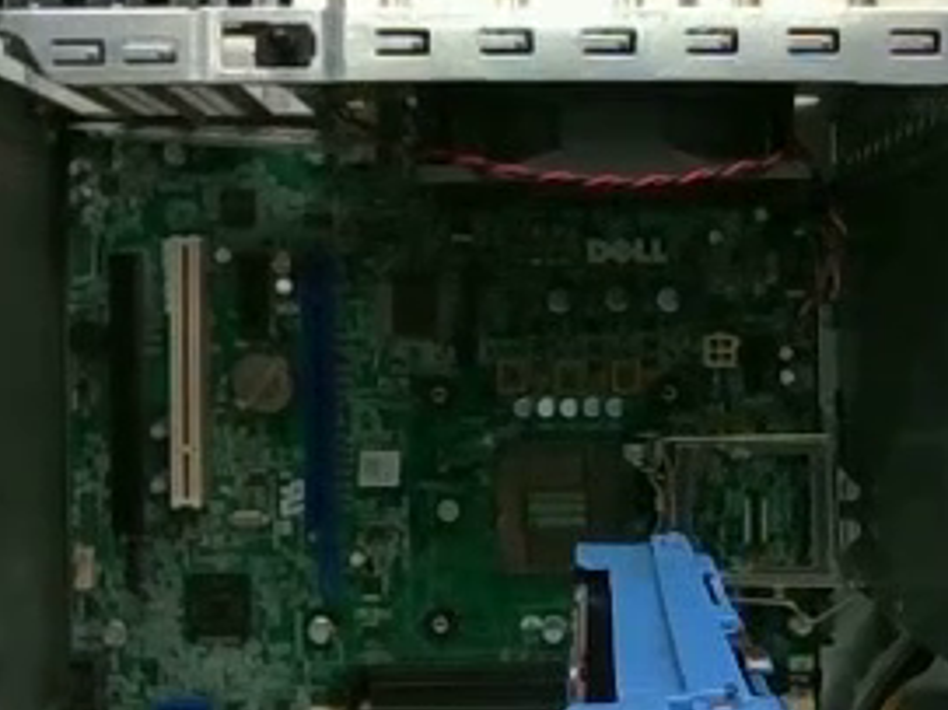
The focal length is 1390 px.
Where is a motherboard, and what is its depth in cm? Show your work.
Position in the image: (369, 382)
Edge pixels: (71, 505), (837, 505)
Size in the image = 837 - 71 = 766 px
True size ≈ 24.5 cm
Distance = focal length · true size / size in the image = 1390 · 24.5 / 766 = 44.5 cm
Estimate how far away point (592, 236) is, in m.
0.451
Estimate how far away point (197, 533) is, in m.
0.445
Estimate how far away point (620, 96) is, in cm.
30.8
